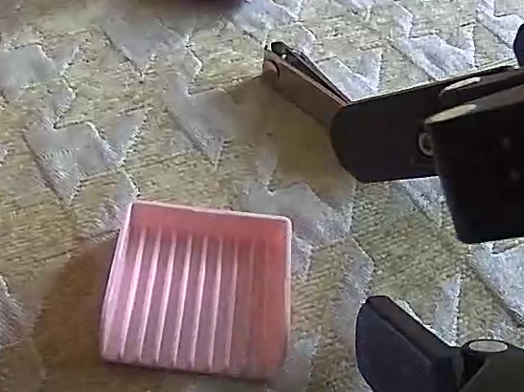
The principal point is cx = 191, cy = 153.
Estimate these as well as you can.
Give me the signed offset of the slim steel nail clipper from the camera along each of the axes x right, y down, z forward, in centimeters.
(3.8, -1.8, 21.8)
